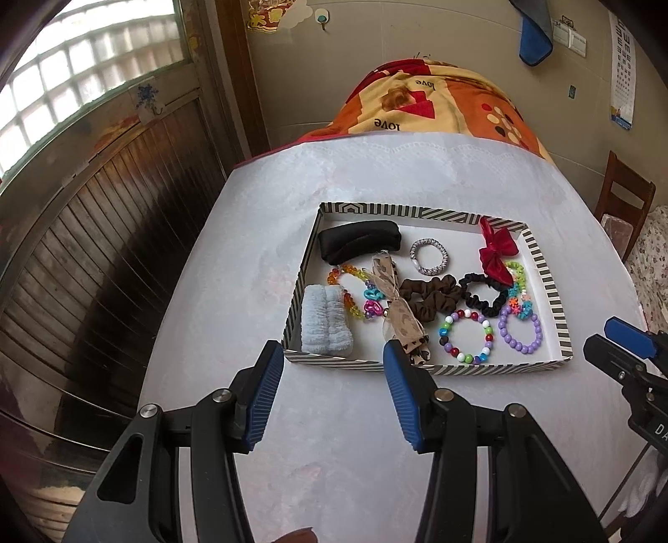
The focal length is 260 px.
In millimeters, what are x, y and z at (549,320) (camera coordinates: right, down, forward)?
(277, 52, 243)

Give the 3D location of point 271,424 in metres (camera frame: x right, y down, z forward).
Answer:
(-0.062, 0.142, 0.219)

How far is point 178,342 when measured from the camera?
27.7 centimetres

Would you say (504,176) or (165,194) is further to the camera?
(165,194)

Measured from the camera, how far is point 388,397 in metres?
0.229

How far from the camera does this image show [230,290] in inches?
12.67

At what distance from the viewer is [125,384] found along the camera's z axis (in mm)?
305

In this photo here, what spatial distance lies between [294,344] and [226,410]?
186 mm

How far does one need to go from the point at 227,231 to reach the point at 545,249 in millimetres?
538

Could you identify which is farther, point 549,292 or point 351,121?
point 351,121

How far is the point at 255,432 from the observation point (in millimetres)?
69

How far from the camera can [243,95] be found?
0.553m

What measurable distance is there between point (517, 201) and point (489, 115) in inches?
10.07

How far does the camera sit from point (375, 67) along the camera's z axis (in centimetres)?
51.8

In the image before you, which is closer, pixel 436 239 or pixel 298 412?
pixel 298 412

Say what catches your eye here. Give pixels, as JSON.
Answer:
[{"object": "fluffy blue band", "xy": [325, 319]}]

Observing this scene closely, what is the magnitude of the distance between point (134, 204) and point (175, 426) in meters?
0.438

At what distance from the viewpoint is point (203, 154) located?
1.664 feet
